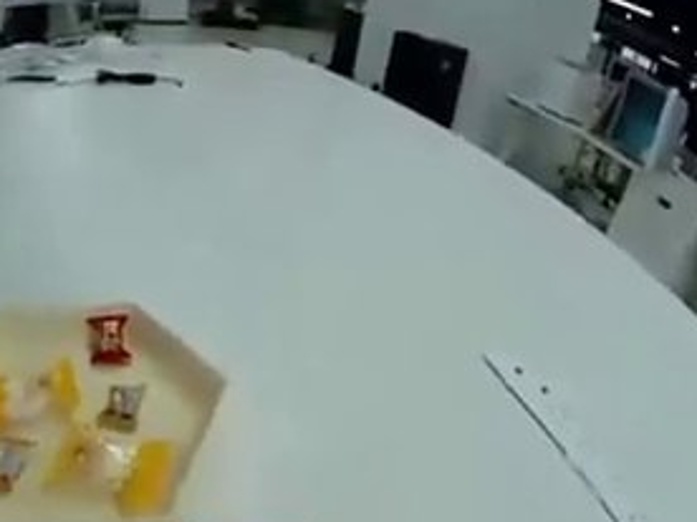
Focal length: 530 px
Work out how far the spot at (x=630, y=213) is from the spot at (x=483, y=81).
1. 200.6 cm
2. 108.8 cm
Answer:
2
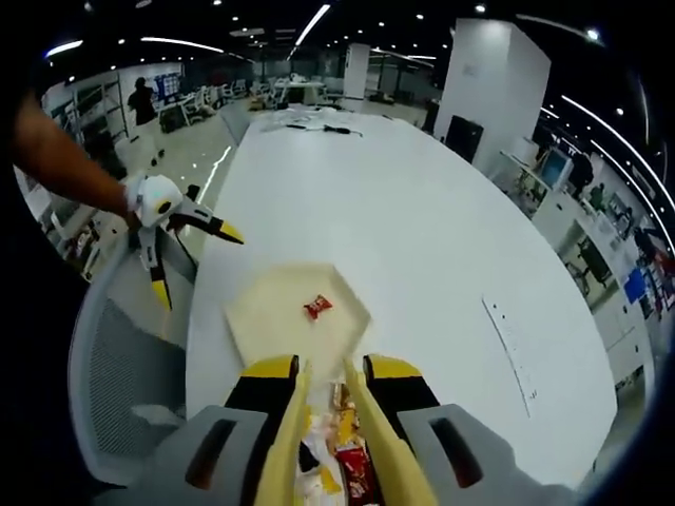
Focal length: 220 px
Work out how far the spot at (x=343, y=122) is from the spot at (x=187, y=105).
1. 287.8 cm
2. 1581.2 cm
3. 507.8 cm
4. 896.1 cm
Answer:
3
